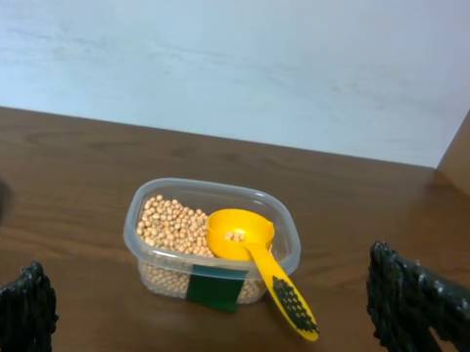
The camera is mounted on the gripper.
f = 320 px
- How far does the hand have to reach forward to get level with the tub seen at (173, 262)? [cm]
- 12.9 centimeters
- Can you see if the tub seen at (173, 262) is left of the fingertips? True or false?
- true
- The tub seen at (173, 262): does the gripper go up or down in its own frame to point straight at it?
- down
